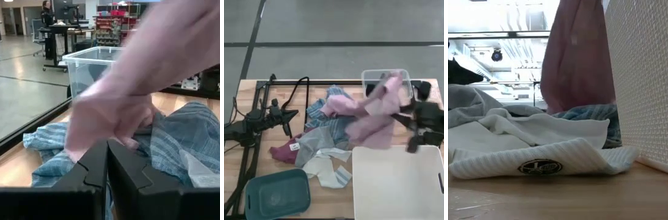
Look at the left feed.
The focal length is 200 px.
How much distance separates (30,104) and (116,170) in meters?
2.83

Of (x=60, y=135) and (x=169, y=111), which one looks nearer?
(x=60, y=135)

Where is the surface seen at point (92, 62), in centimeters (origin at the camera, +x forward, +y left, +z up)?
(44.7, 4.0, 10.7)

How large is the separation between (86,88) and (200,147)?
31.5 centimetres

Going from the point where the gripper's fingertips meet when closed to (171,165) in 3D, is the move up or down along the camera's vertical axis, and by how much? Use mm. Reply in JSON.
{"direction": "down", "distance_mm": 37}

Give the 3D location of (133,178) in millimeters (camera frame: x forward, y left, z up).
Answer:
(66, -8, -22)

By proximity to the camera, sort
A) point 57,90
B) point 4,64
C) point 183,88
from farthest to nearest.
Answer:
point 4,64, point 57,90, point 183,88

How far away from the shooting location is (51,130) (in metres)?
0.39

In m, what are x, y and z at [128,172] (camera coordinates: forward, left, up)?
(0.070, -0.006, -0.022)

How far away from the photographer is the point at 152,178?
0.213 feet

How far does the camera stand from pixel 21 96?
2954mm

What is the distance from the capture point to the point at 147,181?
0.206 ft

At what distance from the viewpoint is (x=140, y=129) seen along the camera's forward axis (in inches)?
9.69

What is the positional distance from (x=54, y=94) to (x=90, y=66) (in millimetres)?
2703

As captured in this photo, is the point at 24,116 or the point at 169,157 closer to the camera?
the point at 169,157

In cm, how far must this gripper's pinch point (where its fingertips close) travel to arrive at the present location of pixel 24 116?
244.5

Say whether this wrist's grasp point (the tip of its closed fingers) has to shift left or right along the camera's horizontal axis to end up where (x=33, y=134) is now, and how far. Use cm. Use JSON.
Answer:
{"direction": "left", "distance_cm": 14.4}

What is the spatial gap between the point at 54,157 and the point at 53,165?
0.02 meters

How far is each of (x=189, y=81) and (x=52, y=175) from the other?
2.037 ft

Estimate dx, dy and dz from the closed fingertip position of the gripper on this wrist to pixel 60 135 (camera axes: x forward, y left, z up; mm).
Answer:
(270, 96, -30)

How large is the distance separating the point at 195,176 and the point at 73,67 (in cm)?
35.9

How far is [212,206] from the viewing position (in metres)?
0.04

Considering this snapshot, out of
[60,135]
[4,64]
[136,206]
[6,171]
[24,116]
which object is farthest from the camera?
[4,64]

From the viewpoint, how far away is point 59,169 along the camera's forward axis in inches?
11.29

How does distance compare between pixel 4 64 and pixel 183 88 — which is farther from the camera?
pixel 4 64

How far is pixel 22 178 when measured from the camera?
0.993 feet

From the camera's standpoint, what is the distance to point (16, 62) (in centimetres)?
497.2
